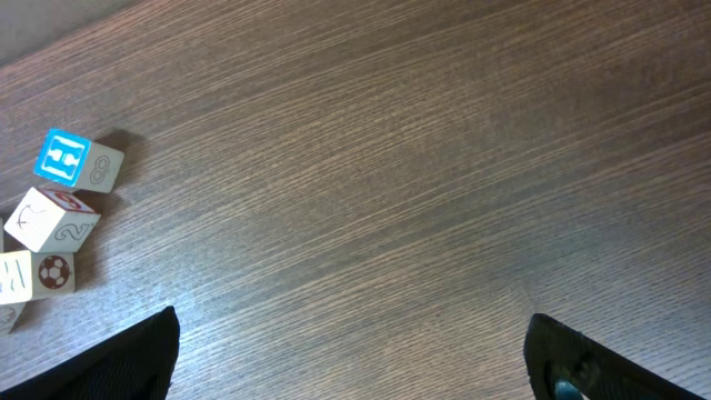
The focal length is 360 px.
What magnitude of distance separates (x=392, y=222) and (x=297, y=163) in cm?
7.3

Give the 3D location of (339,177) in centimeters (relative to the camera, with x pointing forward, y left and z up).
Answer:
(23.2, 0.8, 1.4)

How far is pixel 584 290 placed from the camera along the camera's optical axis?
212mm

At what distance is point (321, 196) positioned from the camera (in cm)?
23.2

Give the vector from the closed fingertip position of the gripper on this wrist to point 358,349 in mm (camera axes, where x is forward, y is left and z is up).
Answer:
(124, -4, -57)

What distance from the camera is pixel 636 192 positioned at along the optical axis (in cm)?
21.6

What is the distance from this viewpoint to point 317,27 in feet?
0.807

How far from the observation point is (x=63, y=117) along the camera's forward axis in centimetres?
25.4

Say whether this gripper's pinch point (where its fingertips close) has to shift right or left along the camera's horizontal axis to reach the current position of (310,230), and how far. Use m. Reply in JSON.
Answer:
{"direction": "left", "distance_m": 0.026}

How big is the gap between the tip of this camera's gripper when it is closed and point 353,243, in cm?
13.2

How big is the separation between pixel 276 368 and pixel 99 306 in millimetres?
125

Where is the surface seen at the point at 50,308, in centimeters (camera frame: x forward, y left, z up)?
(23.8, 20.1, -7.3)

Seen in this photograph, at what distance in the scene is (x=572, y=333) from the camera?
7.8 cm

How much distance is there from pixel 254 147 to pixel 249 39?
0.254ft

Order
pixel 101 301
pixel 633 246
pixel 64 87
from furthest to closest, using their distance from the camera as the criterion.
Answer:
pixel 64 87
pixel 101 301
pixel 633 246

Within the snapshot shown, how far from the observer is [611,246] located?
21.3cm

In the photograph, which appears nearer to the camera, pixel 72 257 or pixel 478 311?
pixel 478 311

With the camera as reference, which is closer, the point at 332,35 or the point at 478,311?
the point at 478,311

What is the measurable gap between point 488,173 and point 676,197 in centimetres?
11.1

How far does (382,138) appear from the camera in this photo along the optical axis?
23.3cm

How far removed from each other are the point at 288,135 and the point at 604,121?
0.657ft

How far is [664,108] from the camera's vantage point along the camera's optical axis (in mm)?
220

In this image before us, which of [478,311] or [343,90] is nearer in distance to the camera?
[478,311]

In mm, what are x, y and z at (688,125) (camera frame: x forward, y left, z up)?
(218, -205, 45)

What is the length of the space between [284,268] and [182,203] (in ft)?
0.268

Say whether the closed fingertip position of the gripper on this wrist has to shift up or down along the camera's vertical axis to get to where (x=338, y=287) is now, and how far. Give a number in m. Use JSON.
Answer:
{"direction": "down", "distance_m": 0.020}

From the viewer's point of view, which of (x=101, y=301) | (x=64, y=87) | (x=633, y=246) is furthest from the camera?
(x=64, y=87)
